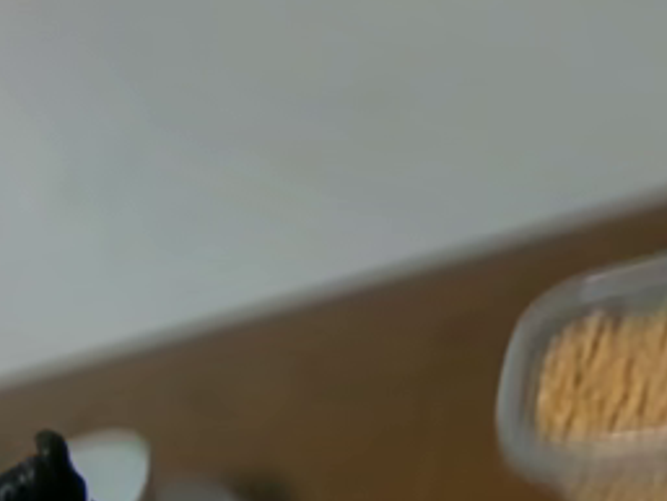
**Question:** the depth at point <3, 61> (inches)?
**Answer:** 26.8

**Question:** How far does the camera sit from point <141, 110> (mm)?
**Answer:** 666

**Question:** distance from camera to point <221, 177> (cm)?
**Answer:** 67.5

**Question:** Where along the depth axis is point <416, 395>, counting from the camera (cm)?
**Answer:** 50.6

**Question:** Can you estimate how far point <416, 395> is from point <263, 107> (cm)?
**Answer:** 25.2

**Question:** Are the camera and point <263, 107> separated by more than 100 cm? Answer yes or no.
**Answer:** no

